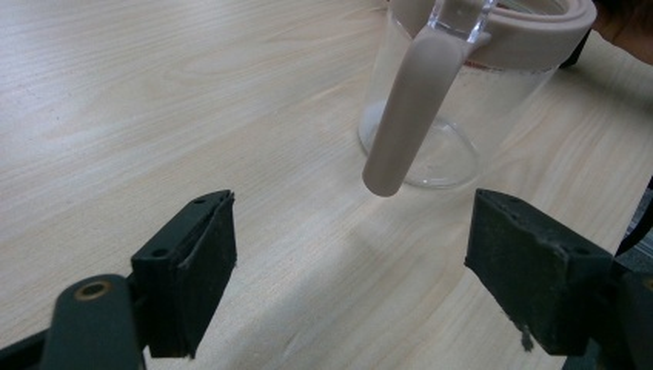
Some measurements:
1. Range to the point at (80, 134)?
17.9 cm
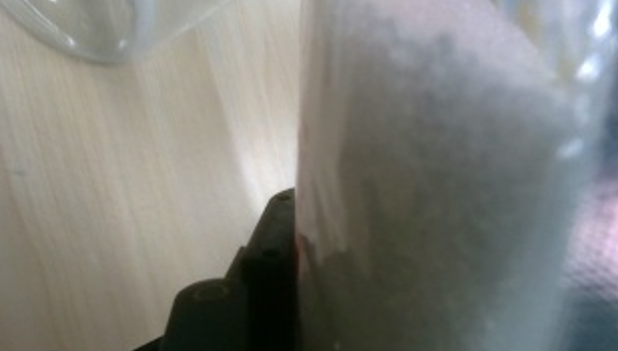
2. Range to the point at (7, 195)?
15.1 cm
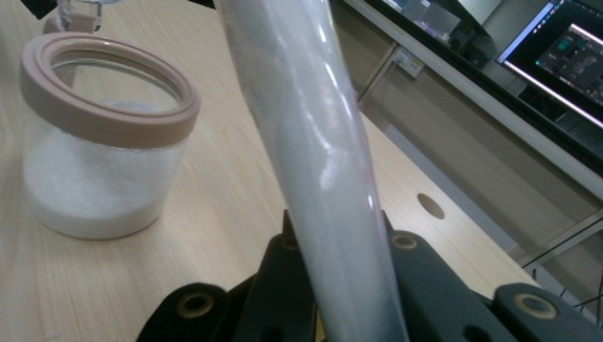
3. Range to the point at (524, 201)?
115.7 cm
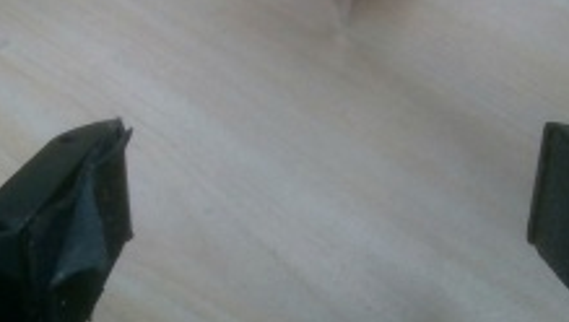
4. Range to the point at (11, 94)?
16.3 cm
